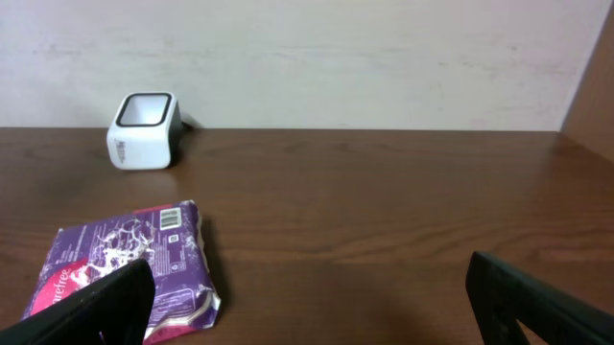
The camera sees pixel (363, 229) at a depth of 35.4 cm.
Relative to the camera, pixel (332, 310) sits at a depth of 26.5 cm.
In the real scene, pixel (334, 78) and pixel (536, 125) are separated by 40.2 cm, point to point.
Relative to the camera, pixel (227, 154) sits at a depth of 50.8 cm.
